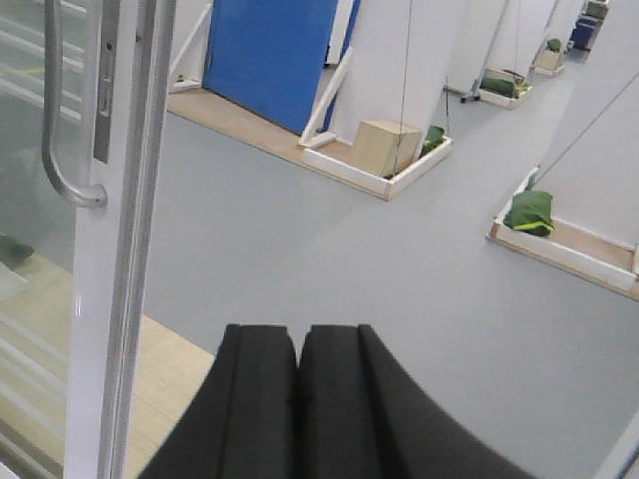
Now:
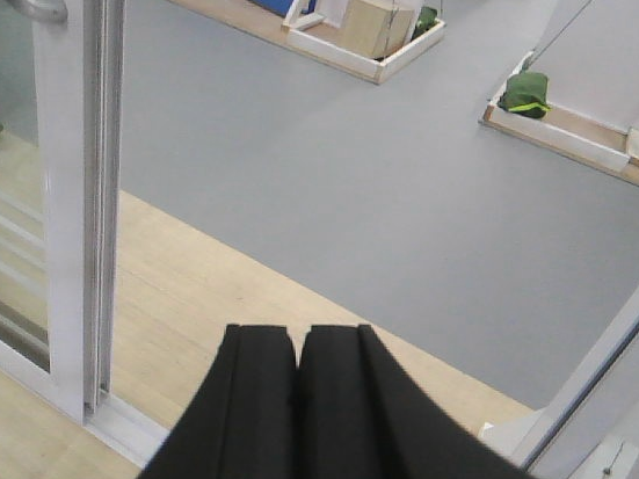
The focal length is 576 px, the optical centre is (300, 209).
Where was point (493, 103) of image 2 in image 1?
[499, 221]
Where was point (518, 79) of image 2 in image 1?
[523, 198]
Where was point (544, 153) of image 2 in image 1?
[552, 271]
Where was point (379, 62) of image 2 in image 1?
[389, 179]
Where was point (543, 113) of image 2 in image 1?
[548, 231]
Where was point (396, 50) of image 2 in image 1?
[404, 168]
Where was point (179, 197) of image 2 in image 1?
[194, 318]
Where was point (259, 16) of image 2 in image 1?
[277, 136]
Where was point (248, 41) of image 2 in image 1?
[265, 159]
